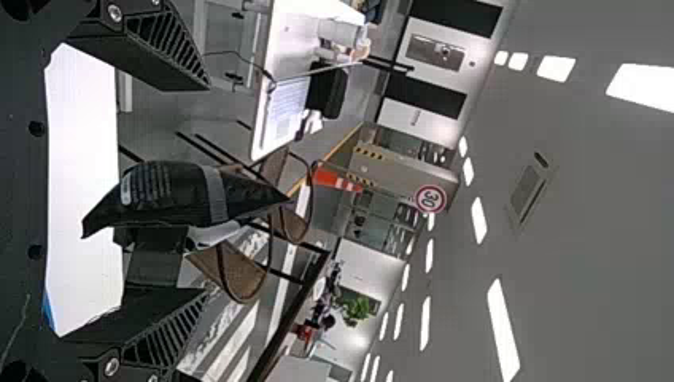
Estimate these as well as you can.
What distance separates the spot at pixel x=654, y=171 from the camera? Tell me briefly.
About 2.18 m.

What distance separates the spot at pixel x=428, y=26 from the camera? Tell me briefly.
About 7.98 m.

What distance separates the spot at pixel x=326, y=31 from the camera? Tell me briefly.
About 1.37 m.

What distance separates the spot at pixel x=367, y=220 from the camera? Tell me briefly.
About 10.29 m.

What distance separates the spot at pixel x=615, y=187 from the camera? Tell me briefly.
About 2.50 m.

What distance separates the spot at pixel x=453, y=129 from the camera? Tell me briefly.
About 8.62 m.

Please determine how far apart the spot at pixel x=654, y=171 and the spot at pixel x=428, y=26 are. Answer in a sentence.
That's roughly 6.87 m.

